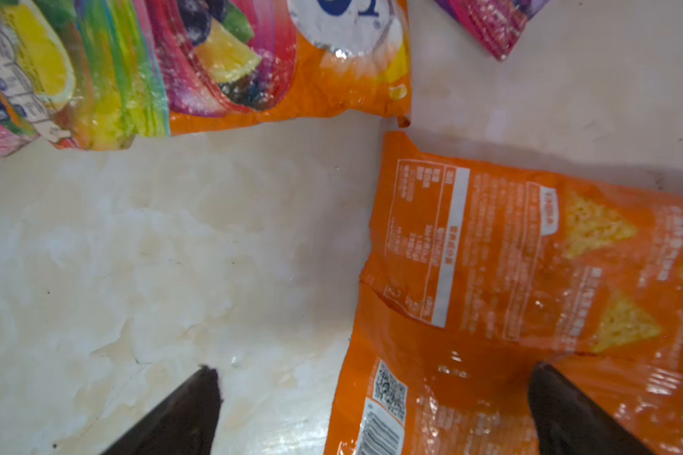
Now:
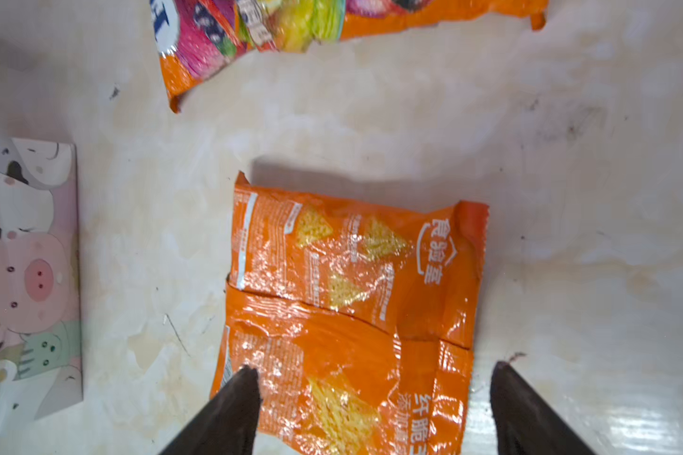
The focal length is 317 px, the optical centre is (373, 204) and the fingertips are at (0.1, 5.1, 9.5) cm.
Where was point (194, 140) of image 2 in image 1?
out of view
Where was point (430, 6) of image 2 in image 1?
[280, 105]
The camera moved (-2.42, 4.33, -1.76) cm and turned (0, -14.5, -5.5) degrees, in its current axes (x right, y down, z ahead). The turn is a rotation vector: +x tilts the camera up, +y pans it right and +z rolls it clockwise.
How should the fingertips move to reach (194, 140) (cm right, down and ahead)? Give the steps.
Same point in image 1: out of view, so can't triangulate
Depth ≈ 22.7 cm
Right of the camera ≈ -12.8 cm
Down from the camera ≈ -4.3 cm
From the fingertips = (right, down, depth) − fingertips = (-12.8, -4.3, 22.7) − (0.1, 5.1, 9.5) = (-12.9, -9.4, 13.2) cm
Between the fingers? no
